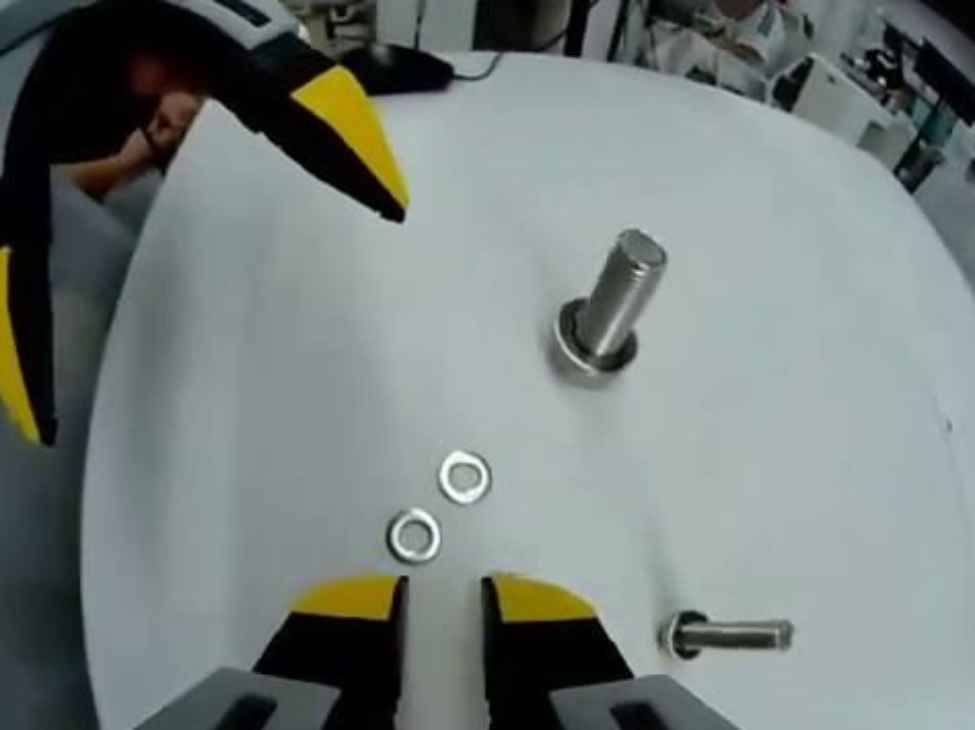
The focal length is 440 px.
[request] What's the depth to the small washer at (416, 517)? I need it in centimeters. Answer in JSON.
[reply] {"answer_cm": 14.9}
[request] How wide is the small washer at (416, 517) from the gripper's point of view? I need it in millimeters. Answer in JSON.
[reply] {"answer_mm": 19}
